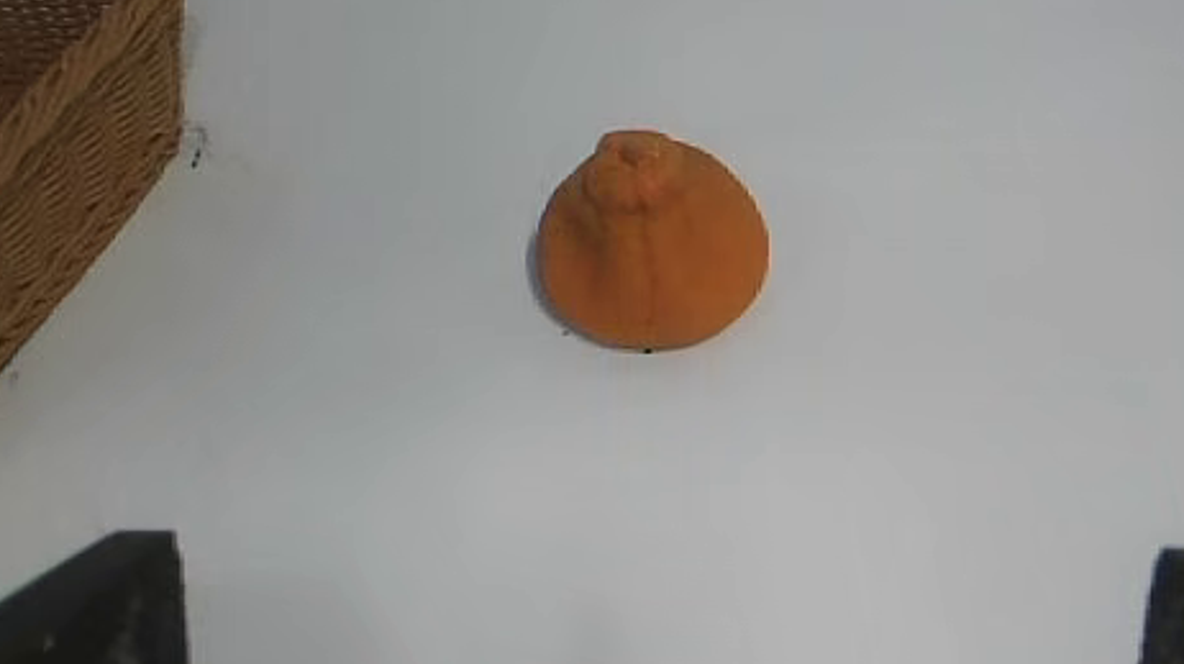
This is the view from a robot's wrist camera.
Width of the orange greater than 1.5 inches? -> Yep
